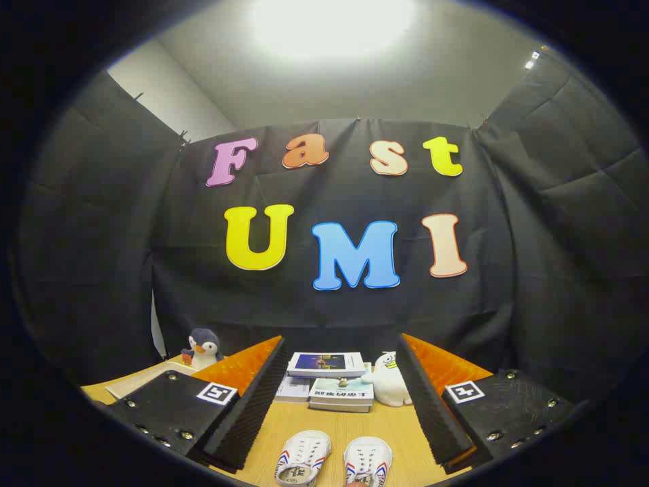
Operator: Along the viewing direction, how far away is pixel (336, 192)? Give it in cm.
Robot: Approx. 99.6 centimetres.
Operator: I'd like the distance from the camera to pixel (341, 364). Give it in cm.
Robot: Approx. 59.8 centimetres.
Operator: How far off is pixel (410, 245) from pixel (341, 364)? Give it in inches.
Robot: Approx. 24.1 inches.
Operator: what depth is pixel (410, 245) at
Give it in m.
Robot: Approx. 0.904 metres.
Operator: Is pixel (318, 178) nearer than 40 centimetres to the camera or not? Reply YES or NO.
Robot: NO.
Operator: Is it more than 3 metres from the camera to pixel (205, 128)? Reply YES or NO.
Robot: NO.
